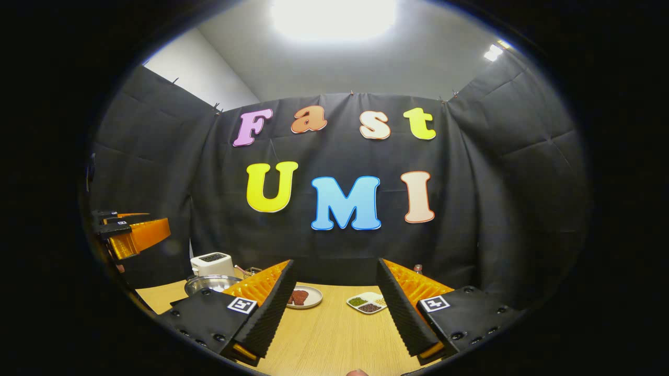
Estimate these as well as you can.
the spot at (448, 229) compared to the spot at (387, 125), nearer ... the spot at (448, 229)
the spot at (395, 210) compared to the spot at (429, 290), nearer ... the spot at (429, 290)
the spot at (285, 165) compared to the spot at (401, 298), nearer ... the spot at (401, 298)
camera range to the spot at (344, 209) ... 32.8 in
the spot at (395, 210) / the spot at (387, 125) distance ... 22.5 in
